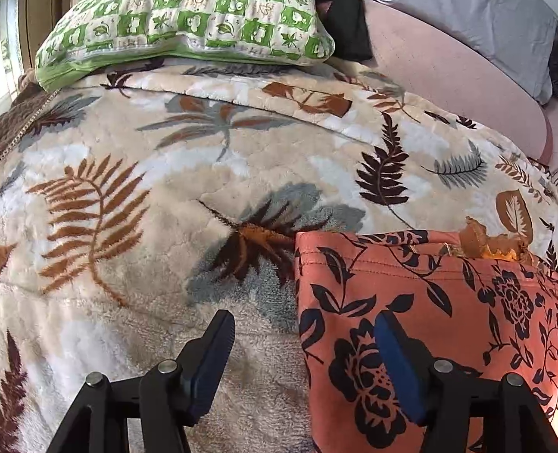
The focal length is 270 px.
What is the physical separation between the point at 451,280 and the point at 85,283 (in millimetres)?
248

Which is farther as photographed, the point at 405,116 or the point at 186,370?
the point at 405,116

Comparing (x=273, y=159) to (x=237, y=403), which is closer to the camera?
(x=237, y=403)

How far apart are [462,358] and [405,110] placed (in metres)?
0.422

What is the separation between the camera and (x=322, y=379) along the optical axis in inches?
4.27

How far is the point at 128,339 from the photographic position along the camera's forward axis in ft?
0.380

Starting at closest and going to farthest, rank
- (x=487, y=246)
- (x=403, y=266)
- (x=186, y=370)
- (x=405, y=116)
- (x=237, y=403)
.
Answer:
(x=186, y=370) < (x=237, y=403) < (x=403, y=266) < (x=487, y=246) < (x=405, y=116)

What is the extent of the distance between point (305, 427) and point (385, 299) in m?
0.089

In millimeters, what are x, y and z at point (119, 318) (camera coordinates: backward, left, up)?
(-121, 89, -48)

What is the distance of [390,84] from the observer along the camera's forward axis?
0.442 metres

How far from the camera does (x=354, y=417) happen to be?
0.097m

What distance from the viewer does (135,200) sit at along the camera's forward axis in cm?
19.1

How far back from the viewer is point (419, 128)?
37.3 centimetres

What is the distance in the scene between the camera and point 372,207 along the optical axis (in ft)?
0.799

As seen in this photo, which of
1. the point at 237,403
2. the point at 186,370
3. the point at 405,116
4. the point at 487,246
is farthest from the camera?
the point at 405,116

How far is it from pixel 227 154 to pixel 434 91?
48.0 cm

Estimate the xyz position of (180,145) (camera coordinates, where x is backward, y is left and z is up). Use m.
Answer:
(-0.241, 0.098, 0.080)

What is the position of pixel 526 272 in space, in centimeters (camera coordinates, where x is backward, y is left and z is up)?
(-17.8, -25.2, -4.2)

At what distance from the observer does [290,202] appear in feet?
0.730

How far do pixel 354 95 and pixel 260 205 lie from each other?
0.309m

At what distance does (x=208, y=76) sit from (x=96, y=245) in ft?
0.917

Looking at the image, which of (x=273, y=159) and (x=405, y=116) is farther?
(x=405, y=116)

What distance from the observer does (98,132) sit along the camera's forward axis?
24.3 cm
